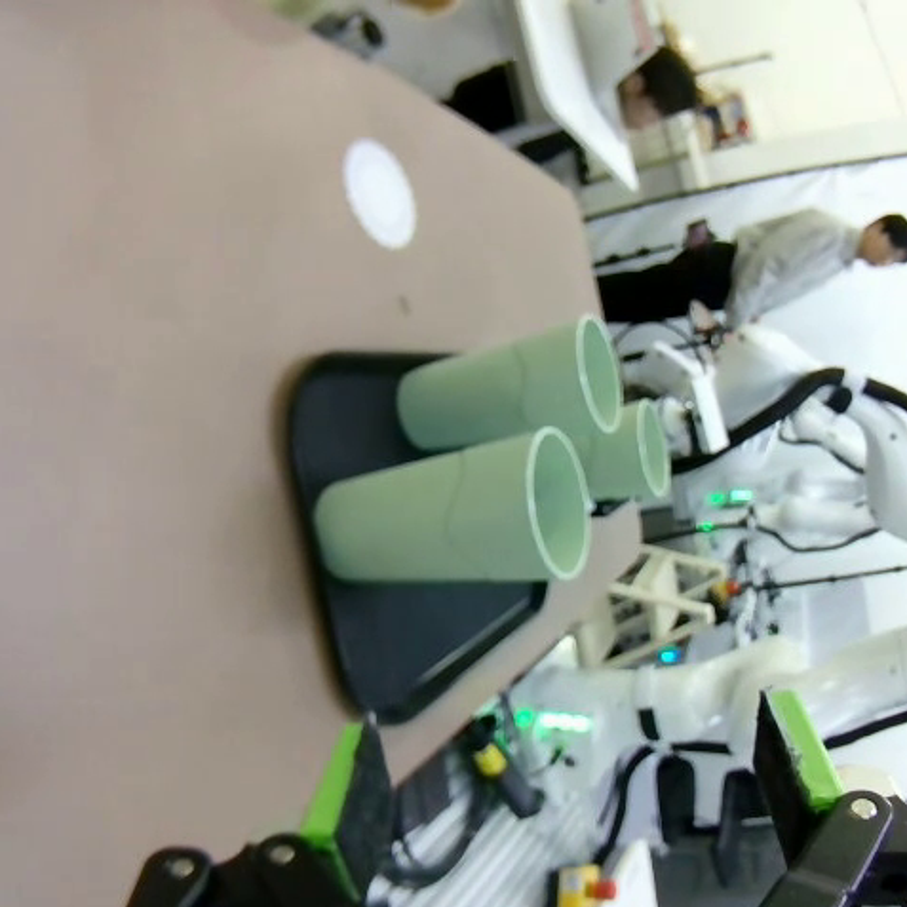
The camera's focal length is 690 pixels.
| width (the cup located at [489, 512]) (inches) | 2.8 |
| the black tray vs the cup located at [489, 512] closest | cup |
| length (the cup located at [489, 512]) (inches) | 6.8 |
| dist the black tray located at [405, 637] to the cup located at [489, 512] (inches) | 7.3 |
